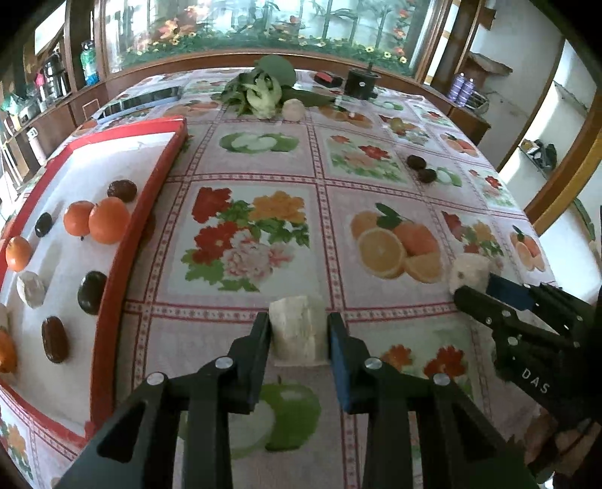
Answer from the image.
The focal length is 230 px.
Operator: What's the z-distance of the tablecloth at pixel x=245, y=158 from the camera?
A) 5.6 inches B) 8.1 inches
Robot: B
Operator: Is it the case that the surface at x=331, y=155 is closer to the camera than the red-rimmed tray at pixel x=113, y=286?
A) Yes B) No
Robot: B
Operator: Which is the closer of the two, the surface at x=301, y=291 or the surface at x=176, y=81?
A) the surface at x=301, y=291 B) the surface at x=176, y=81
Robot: A
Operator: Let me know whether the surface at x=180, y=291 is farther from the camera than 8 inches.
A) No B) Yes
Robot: A
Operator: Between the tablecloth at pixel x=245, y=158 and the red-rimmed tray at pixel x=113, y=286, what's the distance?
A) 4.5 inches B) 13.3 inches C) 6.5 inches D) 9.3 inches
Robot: C
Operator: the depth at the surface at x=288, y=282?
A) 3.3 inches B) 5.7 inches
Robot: B
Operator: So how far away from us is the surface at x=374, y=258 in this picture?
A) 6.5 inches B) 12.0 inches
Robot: A
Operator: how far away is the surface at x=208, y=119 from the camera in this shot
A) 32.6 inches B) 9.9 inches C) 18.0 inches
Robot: B
